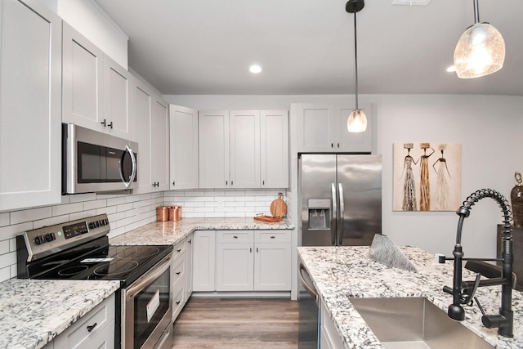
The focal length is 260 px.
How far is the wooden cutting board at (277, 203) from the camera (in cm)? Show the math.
Edges: (280, 192), (280, 218)
True span ~ 35.3 cm
Span in pixels = 218 - 192 = 26 px
Distance = focal length * true span / span in pixels = 260 * 35.3 / 26 = 353.0 cm
